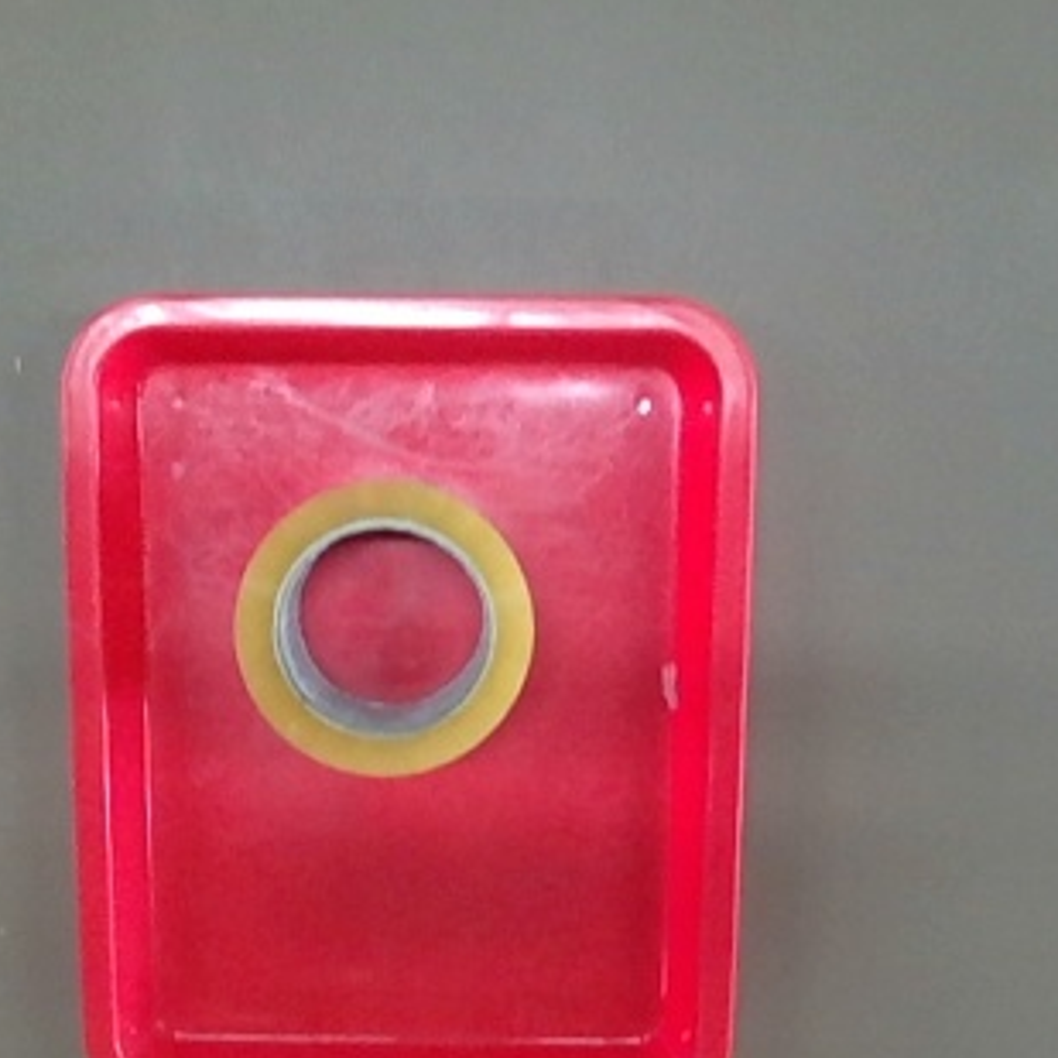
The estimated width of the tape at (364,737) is 11.1 cm.
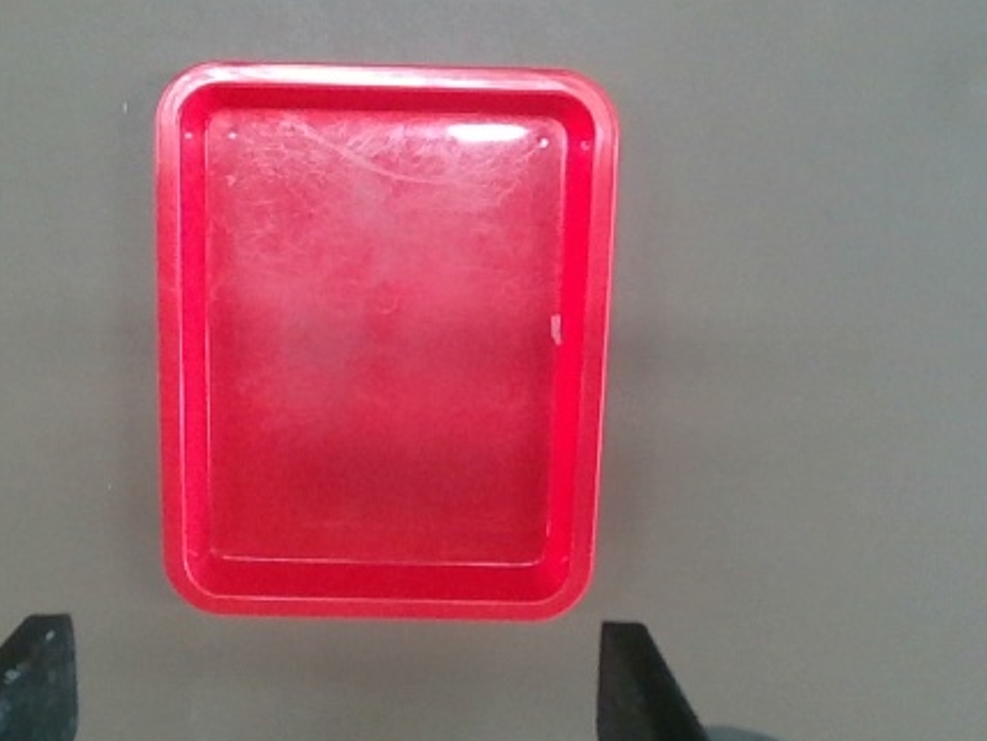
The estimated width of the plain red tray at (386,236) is 26.7 cm.
